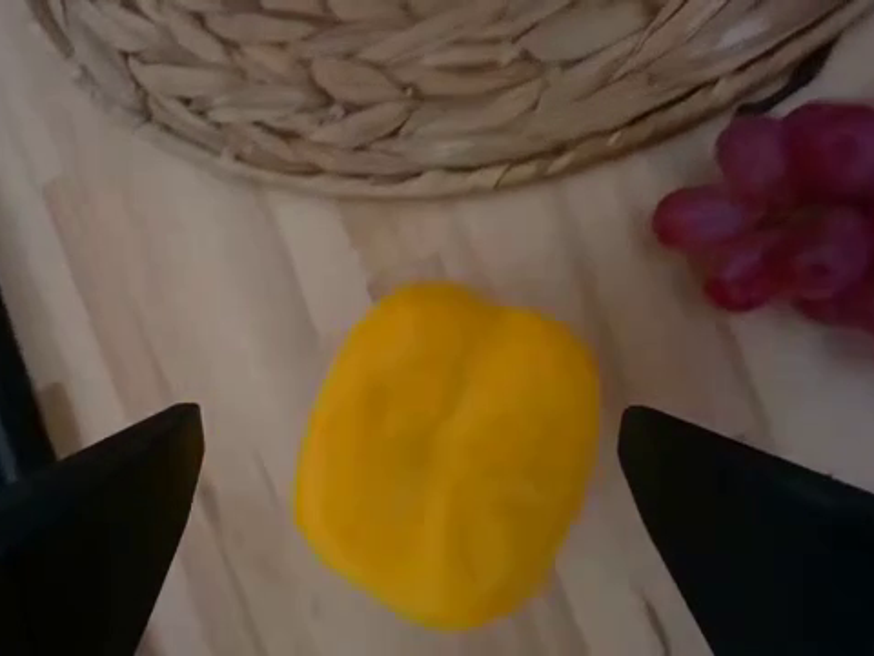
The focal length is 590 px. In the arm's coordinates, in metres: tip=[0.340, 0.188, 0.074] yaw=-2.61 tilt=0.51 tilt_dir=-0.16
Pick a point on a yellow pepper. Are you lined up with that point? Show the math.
Yellow pepper: pixel (448, 449)
Where the gripper would land: (447, 423)
Error right in the picture: about 0.000 m
Error up in the picture: about -0.006 m
Picture right, in the arm's axes = (cos(yaw), sin(yaw)) = (cos(-2.61), sin(-2.61)) = (-0.862, -0.507)
Picture up, in the arm's axes = (-sin(yaw), cos(yaw)) = (0.507, -0.862)
Move = error right * picture right + error up * picture up = 0.000 * (-0.862, -0.507) + (-0.006) * (0.507, -0.862) = (-0.003, 0.005) m
Goal = tip + move = (0.340, 0.188) + (-0.003, 0.005) = (0.337, 0.193) m
Distance to move = sqrt((-0.003)^2 + 0.005^2) = 0.006 m
Lined up (within 0.02 m)? 0.006 < 0.02, so yes
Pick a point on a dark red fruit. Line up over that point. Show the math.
Dark red fruit: pixel (703, 217)
Where the gripper would land: (447, 423)
Error right in the picture: about 0.050 m
Error up in the picture: about 0.046 m
Picture right, in the arm's axes = (cos(yaw), sin(yaw)) = (cos(-2.61), sin(-2.61)) = (-0.862, -0.507)
Picture up, in the arm's axes = (-sin(yaw), cos(yaw)) = (0.507, -0.862)
Move = error right * picture right + error up * picture up = 0.050 * (-0.862, -0.507) + 0.046 * (0.507, -0.862) = (-0.020, -0.065) m
Goal = tip + move = (0.340, 0.188) + (-0.020, -0.065) = (0.320, 0.123) m
Distance to move = sqrt((-0.020)^2 + (-0.065)^2) = 0.068 m
Lined up before the move (within 0.02 m)? 0.068 >= 0.02, so no
